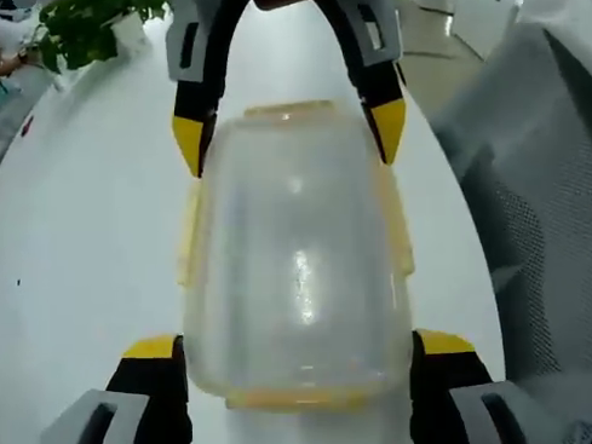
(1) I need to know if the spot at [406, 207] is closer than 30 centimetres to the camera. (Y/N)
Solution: Y
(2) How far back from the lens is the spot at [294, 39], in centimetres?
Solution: Looking through the camera, the spot at [294, 39] is about 35.2 centimetres away.
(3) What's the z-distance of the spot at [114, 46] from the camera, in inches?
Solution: From where the picture was taken, the spot at [114, 46] is about 14.8 inches away.
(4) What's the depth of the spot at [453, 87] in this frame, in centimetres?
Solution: The spot at [453, 87] has a depth from the camera of 148.0 centimetres.
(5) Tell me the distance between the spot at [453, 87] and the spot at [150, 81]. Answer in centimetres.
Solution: A straight line from the spot at [453, 87] to the spot at [150, 81] would be 198.9 centimetres long.
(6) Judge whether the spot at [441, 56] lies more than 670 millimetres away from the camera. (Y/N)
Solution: Y
